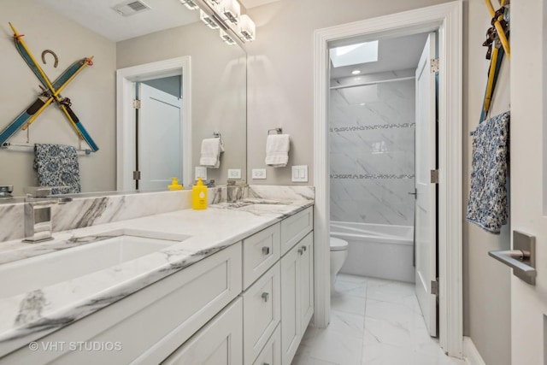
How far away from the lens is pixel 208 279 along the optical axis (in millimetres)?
689

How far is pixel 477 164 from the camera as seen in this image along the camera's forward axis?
112 centimetres

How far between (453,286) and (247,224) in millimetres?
1366

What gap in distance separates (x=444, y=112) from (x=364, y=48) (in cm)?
171

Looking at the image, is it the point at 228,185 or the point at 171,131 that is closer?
the point at 171,131

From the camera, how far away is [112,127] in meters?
1.09

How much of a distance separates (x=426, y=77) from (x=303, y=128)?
89 cm

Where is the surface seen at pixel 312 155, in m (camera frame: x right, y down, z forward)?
(0.27, -0.19, 1.85)

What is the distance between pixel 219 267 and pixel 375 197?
3015 mm

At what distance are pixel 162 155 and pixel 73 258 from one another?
0.75 m

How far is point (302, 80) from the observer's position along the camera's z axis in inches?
73.7

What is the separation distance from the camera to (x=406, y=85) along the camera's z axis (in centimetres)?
324

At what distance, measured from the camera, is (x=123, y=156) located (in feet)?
3.78

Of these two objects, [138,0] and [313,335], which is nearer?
[138,0]

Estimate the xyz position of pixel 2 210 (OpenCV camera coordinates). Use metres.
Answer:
(-0.75, 0.08, 0.74)

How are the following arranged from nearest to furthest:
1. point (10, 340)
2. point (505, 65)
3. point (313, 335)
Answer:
point (10, 340)
point (505, 65)
point (313, 335)

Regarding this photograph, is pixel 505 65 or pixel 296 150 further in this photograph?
pixel 296 150

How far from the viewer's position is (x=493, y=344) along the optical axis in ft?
4.08

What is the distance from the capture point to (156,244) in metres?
0.86

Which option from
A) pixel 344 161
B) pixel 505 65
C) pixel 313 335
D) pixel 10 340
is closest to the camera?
pixel 10 340

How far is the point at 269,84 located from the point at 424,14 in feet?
3.42

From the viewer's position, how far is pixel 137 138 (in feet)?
3.98

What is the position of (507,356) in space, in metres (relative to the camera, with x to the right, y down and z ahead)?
(0.95, 0.70, 1.09)
